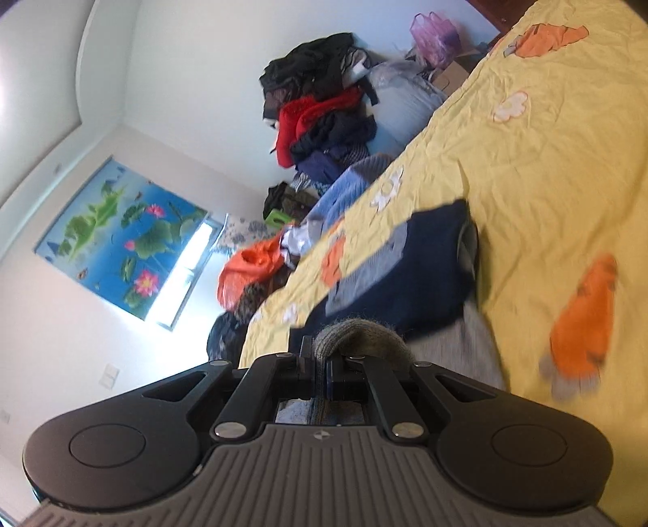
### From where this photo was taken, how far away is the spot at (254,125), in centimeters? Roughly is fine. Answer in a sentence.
The spot at (254,125) lies at roughly 240 cm from the camera.

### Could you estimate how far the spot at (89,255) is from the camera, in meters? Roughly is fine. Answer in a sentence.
Looking through the camera, the spot at (89,255) is about 1.99 m away.

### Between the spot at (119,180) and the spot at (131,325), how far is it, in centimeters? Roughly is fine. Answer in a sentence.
As the crow flies, the spot at (131,325) to the spot at (119,180) is 144 cm.

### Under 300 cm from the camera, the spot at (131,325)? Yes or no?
yes

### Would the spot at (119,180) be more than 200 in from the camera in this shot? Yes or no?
no

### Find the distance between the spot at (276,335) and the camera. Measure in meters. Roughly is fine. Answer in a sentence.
From the lens, the spot at (276,335) is about 0.74 m away.

